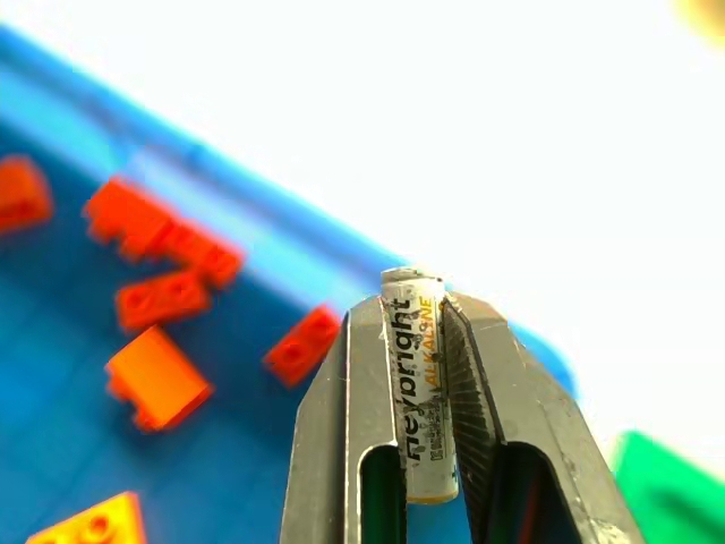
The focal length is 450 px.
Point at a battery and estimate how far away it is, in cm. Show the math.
Pixel: (415, 384)
Edge pixels: (412, 268), (427, 502)
Span in the image = √((427 - 412)² + (502 - 268)²) = 234 px
True span ≈ 4.9 cm
Depth = focal length × true span / span in the image = 450 × 4.9 / 234 = 9.4 cm
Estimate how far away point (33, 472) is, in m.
0.145
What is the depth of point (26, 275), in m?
0.171
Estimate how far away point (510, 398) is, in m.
0.062
